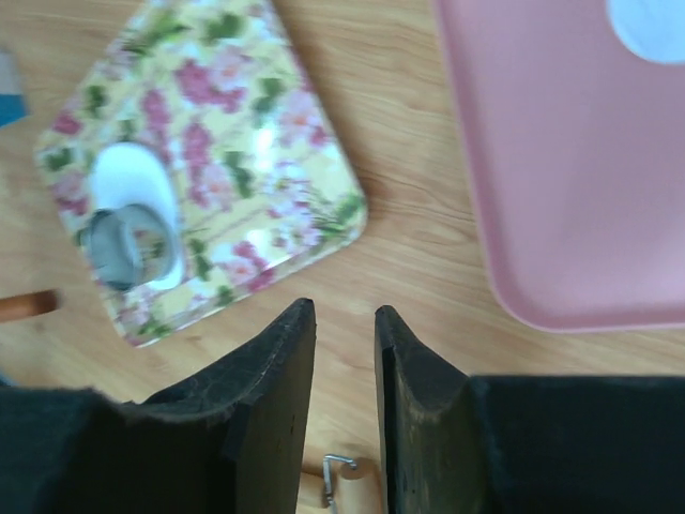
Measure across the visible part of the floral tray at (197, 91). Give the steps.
Physical size ≈ 21.5 cm
Edges: (125, 29), (254, 291)
Size in pixels = √((254 − 125)² + (291 − 29)²) = 292 px
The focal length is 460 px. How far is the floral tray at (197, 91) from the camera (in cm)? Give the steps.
Distance = focal length × physical size ÷ size in pixels = 460 × 21.5 ÷ 292 = 33.9 cm
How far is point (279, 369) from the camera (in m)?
0.092
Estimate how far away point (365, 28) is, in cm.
26.6
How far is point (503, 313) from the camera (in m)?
0.270
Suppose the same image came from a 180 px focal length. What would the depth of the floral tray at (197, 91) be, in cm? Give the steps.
Distance = focal length × physical size ÷ size in pixels = 180 × 21.5 ÷ 292 = 13.3 cm
